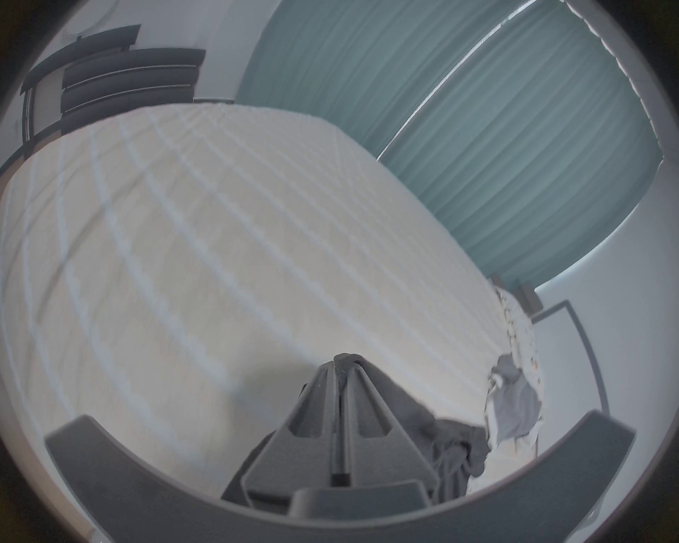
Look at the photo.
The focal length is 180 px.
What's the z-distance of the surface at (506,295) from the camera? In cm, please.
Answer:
94.5 centimetres.
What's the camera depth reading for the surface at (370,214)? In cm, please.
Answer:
47.6 centimetres.
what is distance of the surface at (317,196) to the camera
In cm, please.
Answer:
38.1 centimetres.
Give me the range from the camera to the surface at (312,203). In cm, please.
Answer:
35.6 centimetres.
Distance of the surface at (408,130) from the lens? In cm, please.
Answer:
101.7 centimetres.
